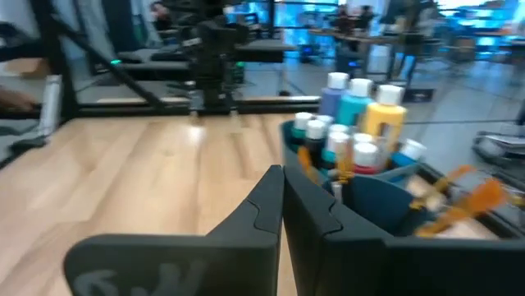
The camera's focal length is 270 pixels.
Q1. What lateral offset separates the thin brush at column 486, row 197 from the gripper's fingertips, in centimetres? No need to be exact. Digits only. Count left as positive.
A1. -11

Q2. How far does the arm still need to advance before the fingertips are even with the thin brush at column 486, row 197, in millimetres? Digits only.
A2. 23

